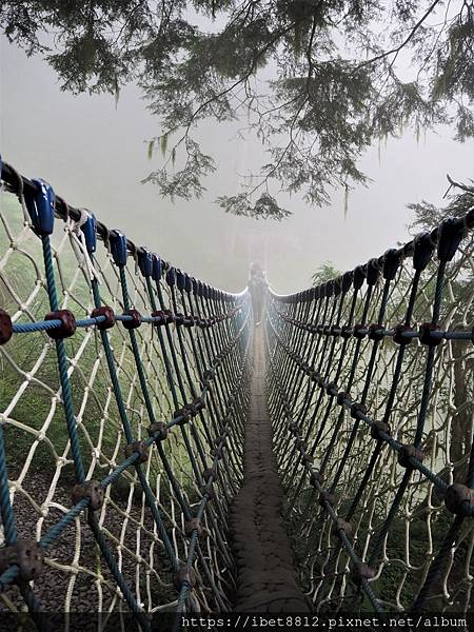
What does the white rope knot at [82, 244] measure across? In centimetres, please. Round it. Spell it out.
three centimetres
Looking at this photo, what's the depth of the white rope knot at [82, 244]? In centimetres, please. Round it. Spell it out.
one hundred forty-nine centimetres
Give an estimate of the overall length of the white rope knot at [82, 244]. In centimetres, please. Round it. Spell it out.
nineteen centimetres
